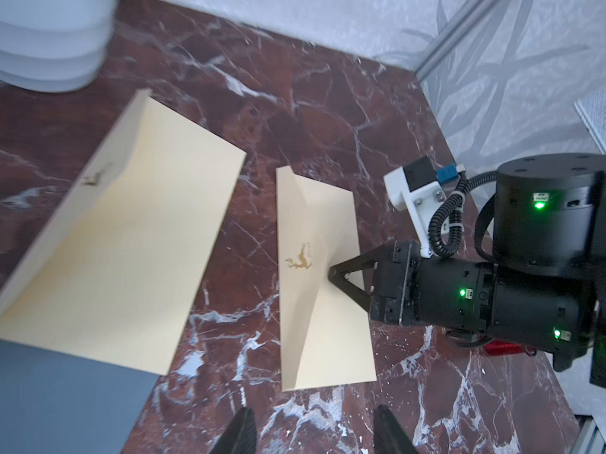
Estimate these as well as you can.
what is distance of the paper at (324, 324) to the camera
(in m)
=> 0.304 meters
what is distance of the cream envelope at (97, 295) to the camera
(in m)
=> 0.210 meters
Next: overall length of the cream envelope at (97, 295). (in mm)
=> 218 millimeters
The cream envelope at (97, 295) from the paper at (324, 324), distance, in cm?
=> 19.6 centimeters
